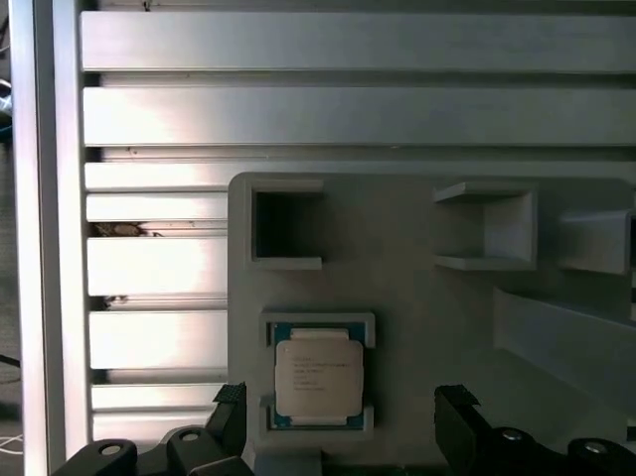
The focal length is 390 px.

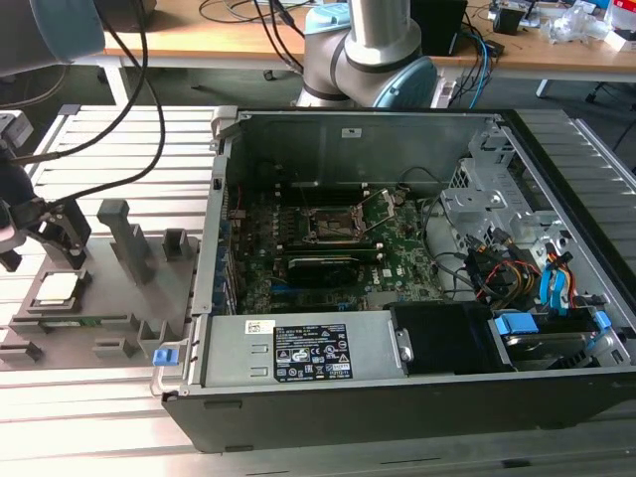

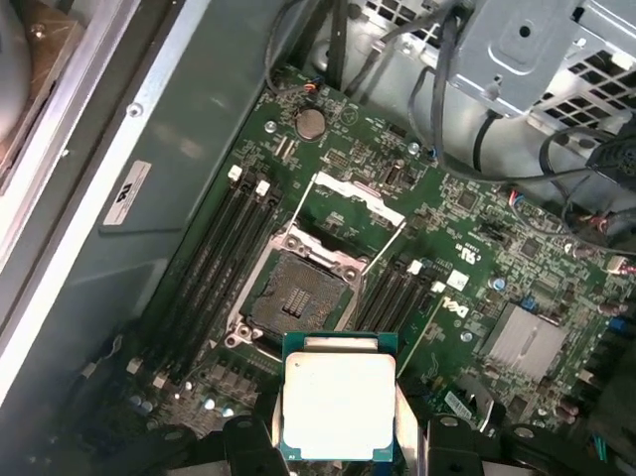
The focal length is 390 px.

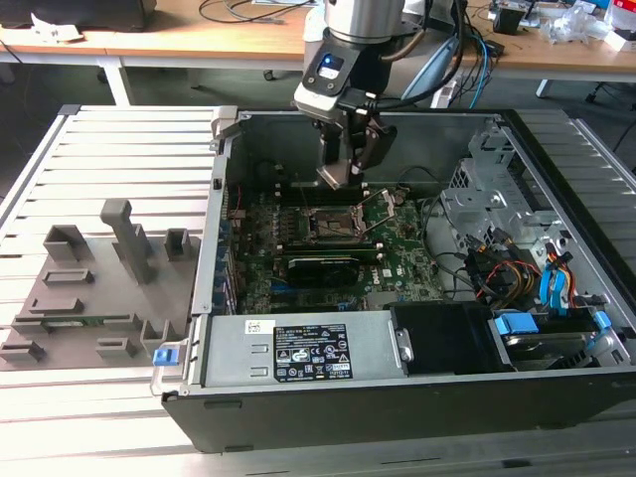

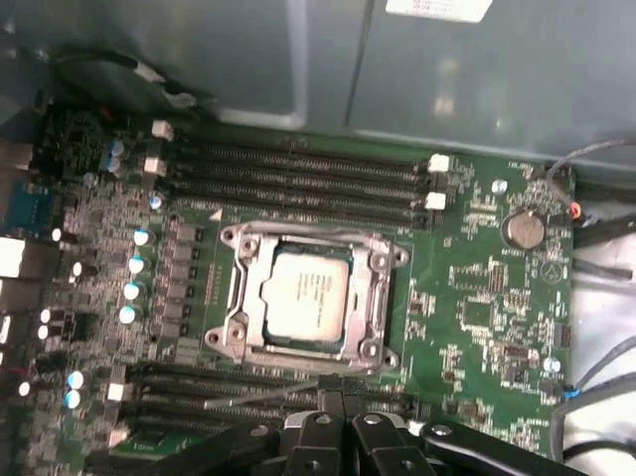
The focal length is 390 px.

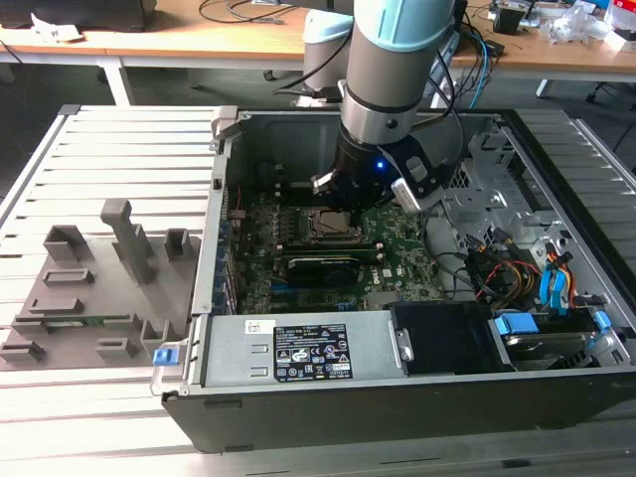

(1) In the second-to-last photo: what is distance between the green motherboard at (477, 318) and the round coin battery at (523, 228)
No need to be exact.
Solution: approximately 6 cm
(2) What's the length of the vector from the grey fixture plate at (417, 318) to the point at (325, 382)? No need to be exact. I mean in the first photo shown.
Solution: approximately 6 cm
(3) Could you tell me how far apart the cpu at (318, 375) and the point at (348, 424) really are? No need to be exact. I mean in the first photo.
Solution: approximately 3 cm
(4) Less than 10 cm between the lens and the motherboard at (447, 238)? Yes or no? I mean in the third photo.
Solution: no
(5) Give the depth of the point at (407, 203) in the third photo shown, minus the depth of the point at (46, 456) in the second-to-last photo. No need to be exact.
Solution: 8 cm
